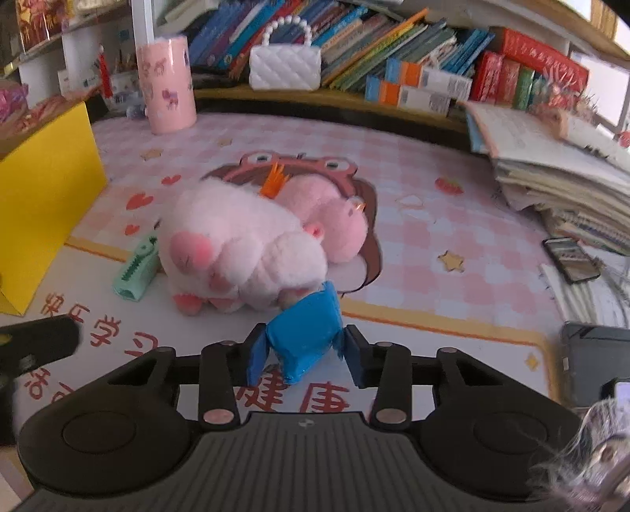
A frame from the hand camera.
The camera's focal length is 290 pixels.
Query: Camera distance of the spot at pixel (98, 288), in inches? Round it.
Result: 8 inches
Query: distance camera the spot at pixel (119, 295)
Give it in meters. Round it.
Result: 0.20 meters
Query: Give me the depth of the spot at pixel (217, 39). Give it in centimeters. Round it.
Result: 47 centimeters
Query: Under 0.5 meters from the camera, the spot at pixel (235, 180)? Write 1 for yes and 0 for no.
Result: 1
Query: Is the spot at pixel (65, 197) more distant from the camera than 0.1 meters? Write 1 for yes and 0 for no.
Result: 1
